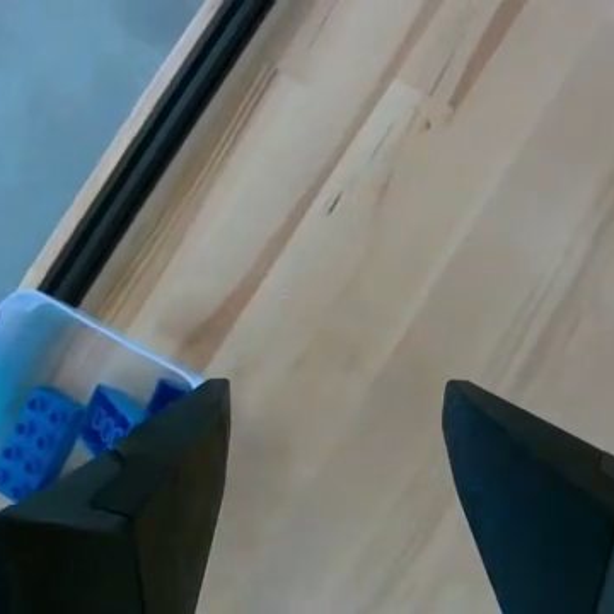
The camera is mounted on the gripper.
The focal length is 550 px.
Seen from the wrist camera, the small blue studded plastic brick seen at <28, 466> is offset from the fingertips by 16.7 centimetres to the left.
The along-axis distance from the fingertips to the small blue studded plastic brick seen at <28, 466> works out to 17.4 centimetres.
